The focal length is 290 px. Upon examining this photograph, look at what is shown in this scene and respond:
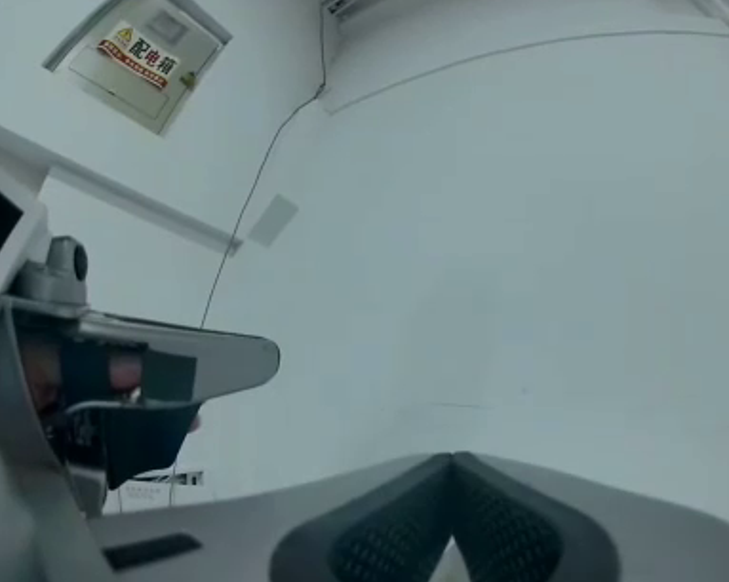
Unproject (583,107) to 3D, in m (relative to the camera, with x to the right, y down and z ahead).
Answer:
(0.504, -0.480, 0.513)

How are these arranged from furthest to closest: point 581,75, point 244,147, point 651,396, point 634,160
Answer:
point 244,147 → point 581,75 → point 634,160 → point 651,396

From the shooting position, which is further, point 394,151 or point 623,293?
point 394,151

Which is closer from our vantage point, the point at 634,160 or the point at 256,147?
the point at 634,160

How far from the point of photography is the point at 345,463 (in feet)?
1.936

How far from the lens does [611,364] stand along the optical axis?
343 millimetres

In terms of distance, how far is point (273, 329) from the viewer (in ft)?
2.880

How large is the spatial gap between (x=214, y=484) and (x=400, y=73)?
162.2 cm

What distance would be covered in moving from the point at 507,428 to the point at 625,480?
0.221 m

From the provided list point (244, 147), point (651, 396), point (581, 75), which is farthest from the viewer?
point (244, 147)

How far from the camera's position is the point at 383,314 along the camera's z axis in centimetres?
65.1

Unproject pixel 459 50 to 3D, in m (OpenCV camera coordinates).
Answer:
(0.290, -0.903, 0.862)

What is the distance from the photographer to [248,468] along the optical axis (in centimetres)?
77.6

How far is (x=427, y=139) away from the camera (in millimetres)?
768

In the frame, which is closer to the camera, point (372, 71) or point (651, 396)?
point (651, 396)

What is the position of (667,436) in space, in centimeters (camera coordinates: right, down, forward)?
(45.4, 22.7, 24.9)

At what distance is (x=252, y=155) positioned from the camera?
114.2 cm

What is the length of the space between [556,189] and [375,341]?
1.703 ft

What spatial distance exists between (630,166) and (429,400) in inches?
25.77

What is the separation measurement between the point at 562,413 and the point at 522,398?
74 millimetres

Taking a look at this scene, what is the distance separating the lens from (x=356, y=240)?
78.5 centimetres

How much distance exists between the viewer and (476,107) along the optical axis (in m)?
0.707

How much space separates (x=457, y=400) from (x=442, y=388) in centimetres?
3.8
